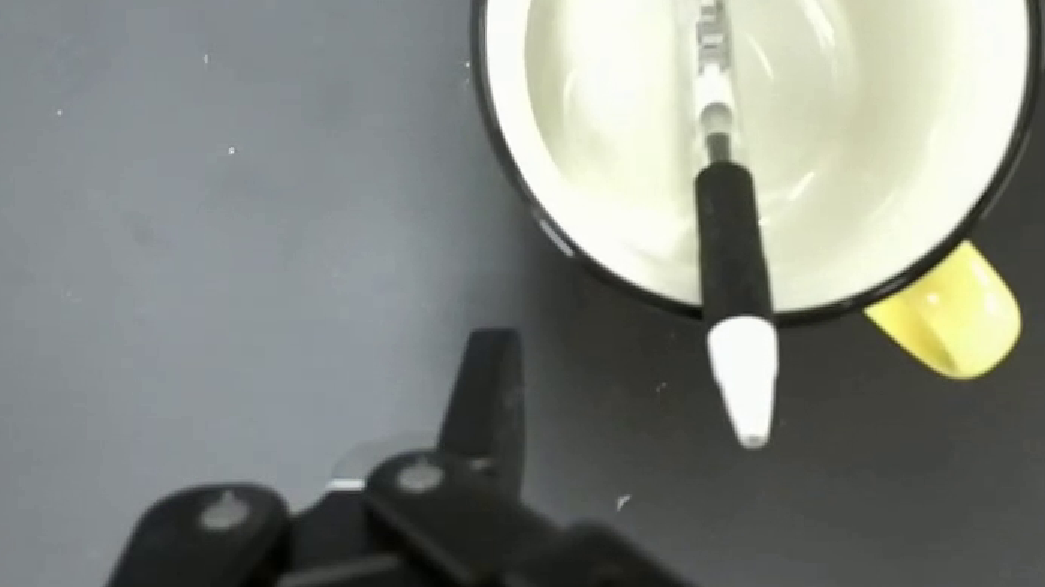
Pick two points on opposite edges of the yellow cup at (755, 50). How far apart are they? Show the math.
Actual size ~ 9.4 cm
Endpoints: (473, 27), (1038, 74)
Size in pixels = sqrt((1038 - 473)**2 + (74 - 27)**2) = 567 px
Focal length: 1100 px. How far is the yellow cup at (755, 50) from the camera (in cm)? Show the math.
Depth = focal length * actual size / size in pixels = 1100 * 9.4 / 567 = 18.2 cm
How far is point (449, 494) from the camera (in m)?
0.112
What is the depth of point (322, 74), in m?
0.261
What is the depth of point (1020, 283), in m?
0.278
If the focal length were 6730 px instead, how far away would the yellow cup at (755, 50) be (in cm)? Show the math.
Depth = focal length * actual size / size in pixels = 6730 * 9.4 / 567 = 111.6 cm
